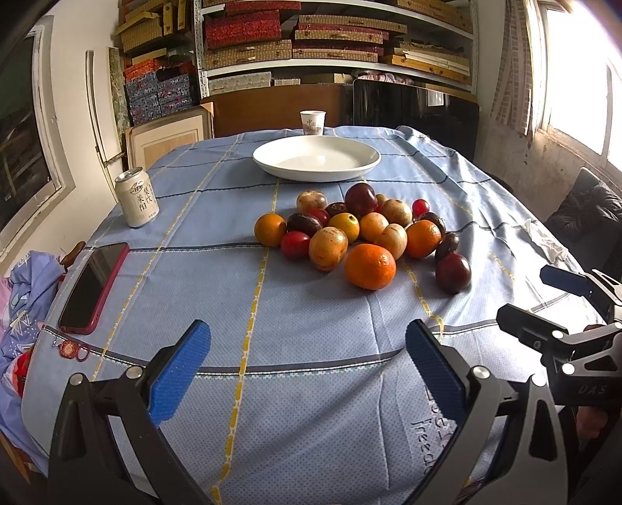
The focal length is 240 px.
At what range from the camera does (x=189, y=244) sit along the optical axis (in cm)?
28.9

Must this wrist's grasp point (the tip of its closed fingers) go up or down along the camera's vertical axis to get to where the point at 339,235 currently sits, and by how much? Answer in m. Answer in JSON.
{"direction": "up", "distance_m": 0.055}

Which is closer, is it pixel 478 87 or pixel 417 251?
pixel 417 251

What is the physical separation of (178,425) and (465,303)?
0.879 ft

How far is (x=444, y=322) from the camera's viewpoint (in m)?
0.169

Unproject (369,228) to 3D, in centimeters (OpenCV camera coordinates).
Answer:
(7.3, -3.3, 27.4)

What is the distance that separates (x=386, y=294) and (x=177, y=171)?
54.4 cm

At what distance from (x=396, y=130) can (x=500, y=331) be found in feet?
2.574

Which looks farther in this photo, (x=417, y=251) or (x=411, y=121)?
(x=411, y=121)

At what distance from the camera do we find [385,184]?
407 mm

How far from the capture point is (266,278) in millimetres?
241

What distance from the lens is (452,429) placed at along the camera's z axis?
10.3 cm

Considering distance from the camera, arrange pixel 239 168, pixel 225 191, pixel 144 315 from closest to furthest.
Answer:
pixel 144 315 → pixel 225 191 → pixel 239 168

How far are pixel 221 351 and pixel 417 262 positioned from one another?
0.219 m

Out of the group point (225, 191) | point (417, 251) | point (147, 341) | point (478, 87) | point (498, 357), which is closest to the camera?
point (498, 357)

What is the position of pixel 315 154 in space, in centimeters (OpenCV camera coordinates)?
(1.7, -23.7, 52.0)

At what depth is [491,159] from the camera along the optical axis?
1.250 metres

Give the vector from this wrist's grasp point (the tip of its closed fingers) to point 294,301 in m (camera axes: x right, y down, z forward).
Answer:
(-0.011, 0.006, 0.084)

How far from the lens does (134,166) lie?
1.210 m

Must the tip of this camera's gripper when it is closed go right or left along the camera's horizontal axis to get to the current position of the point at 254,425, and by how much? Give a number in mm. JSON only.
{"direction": "left", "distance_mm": 34}

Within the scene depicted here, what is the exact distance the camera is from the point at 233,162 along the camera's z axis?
509 mm

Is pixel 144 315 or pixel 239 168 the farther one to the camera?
pixel 239 168

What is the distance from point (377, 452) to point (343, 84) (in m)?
1.629

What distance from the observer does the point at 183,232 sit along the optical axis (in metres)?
0.310

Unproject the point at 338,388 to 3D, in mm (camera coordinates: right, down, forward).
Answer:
(20, 88, 141)

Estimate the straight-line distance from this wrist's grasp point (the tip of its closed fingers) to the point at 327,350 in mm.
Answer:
54

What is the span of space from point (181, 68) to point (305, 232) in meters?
1.743
